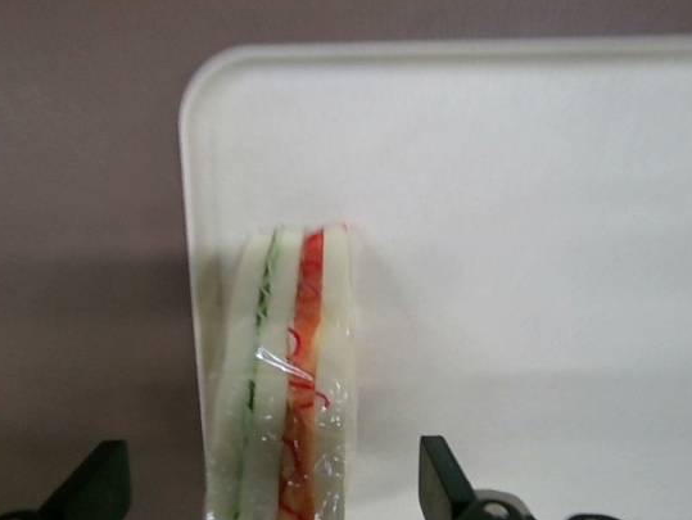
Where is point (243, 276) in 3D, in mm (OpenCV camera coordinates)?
(-47, 8, 227)

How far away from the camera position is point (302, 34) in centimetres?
22.7

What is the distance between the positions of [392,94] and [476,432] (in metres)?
0.172

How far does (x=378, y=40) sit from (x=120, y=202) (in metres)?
0.143

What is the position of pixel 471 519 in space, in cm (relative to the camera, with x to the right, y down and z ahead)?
(2.7, 5.5, 10.3)

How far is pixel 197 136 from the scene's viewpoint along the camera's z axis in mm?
232

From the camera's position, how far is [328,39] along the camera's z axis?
0.227 meters

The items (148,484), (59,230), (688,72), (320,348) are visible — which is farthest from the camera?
(148,484)

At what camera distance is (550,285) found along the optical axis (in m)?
0.241

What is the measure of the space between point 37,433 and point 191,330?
107 millimetres

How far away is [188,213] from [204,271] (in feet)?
0.094

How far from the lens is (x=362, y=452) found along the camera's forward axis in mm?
257

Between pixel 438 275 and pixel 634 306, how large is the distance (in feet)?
0.316

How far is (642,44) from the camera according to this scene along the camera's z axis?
223 millimetres

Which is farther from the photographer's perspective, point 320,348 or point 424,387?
point 424,387

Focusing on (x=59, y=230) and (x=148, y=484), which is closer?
(x=59, y=230)

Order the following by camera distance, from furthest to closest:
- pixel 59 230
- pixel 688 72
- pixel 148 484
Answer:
pixel 148 484
pixel 59 230
pixel 688 72

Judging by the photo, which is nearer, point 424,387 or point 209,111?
point 209,111

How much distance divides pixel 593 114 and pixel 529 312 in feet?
0.311

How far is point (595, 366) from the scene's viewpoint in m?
0.247

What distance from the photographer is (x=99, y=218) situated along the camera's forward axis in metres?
0.243

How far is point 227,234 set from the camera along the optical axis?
240 mm

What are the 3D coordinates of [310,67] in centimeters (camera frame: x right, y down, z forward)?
(-1.6, -8.6, 22.7)
